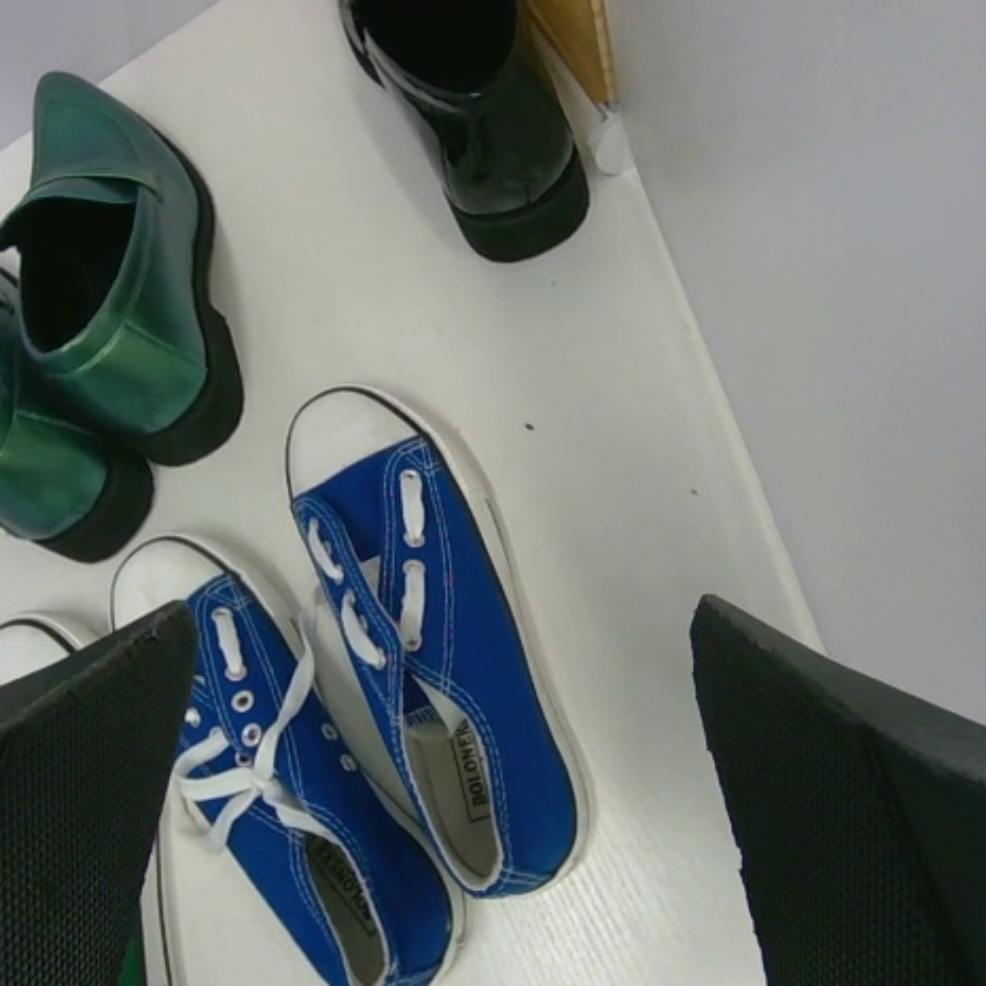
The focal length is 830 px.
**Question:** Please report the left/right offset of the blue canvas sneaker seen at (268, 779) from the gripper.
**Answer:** Left: 7.2 cm

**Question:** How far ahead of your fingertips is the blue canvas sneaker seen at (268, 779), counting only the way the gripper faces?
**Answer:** ~5.2 cm

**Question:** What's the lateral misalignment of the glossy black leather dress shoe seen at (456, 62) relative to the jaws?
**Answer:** Right: 0.7 cm

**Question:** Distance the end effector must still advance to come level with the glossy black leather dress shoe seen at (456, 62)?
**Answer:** ~33.9 cm

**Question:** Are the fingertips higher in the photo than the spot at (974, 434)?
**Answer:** No

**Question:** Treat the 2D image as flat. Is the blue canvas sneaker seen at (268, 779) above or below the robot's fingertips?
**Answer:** Below

